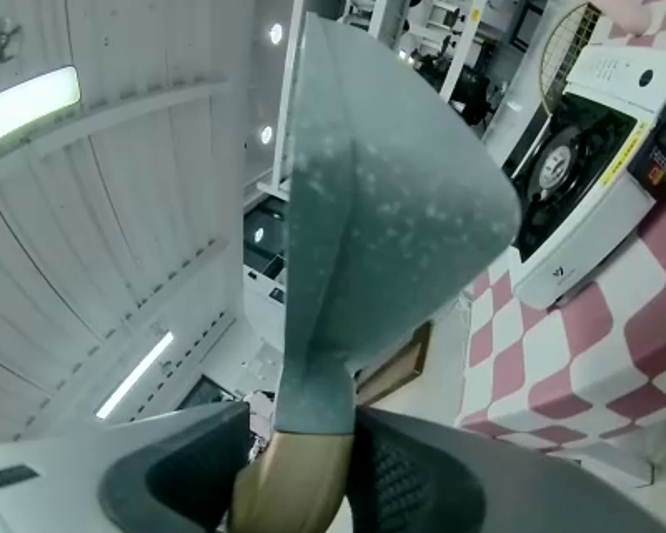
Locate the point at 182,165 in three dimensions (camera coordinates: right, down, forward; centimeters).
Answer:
(-139.3, -98.4, 206.8)

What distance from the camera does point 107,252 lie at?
1641mm

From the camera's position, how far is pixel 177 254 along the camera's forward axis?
2.547m

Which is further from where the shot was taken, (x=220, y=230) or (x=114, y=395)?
(x=220, y=230)

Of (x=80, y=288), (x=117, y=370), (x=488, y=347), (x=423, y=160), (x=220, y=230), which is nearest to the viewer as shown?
(x=423, y=160)

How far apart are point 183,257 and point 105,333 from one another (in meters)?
1.226

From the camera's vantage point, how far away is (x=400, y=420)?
0.238ft

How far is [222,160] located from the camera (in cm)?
247.2

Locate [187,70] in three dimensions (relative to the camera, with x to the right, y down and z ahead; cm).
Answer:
(-112.5, -163.8, 159.2)

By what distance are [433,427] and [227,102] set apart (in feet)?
9.071

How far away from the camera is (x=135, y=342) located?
2290 mm

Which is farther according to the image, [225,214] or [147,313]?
[225,214]

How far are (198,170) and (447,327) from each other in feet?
9.915

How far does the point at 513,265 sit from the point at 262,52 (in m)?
4.602

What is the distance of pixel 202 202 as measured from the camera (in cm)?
258.9

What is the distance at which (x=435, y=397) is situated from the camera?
6.365ft

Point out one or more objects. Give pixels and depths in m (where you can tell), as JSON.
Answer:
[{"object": "pan", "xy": [375, 214]}, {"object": "handle", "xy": [283, 513], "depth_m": 0.054}]

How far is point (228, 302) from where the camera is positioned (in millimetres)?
4145
